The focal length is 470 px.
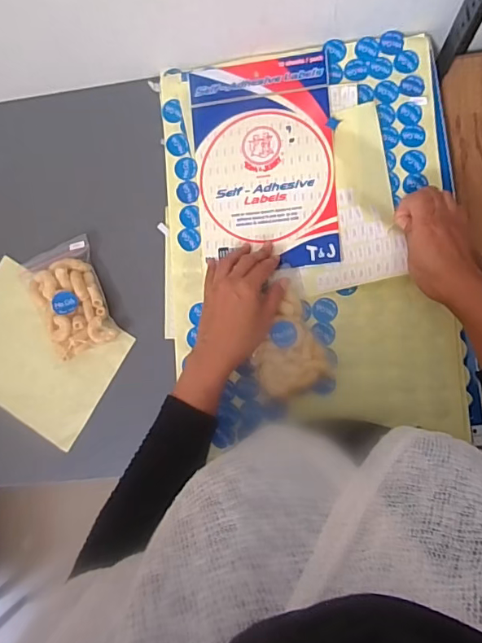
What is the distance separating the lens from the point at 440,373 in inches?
20.65

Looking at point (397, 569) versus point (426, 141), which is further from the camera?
point (426, 141)

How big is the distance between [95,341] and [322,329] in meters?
0.266

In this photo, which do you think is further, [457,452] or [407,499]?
[457,452]

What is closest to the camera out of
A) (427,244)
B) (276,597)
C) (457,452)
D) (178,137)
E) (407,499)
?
(276,597)

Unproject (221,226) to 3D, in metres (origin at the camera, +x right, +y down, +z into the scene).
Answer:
(-0.023, -0.115, 0.568)

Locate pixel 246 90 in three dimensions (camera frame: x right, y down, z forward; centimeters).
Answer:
(0.6, -27.9, 56.8)

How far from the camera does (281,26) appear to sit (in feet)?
1.733

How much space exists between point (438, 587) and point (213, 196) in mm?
458

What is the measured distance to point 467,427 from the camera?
0.515 metres

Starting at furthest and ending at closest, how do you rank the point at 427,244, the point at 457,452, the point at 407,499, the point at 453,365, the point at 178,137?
the point at 178,137 → the point at 453,365 → the point at 427,244 → the point at 457,452 → the point at 407,499

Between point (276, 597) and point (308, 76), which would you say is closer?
point (276, 597)

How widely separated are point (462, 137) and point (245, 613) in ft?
1.861

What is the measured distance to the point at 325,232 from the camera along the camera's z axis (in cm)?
54.3

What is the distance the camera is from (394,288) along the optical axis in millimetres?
540

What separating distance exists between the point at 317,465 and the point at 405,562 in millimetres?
76

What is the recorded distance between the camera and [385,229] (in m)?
0.526

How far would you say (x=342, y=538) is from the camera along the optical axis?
265 millimetres

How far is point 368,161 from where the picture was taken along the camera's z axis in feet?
1.774

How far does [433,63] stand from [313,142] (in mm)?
168

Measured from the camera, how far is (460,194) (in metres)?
0.571

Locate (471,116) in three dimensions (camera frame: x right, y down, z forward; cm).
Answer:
(28.1, -25.0, 57.3)

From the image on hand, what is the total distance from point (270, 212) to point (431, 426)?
30.5 cm
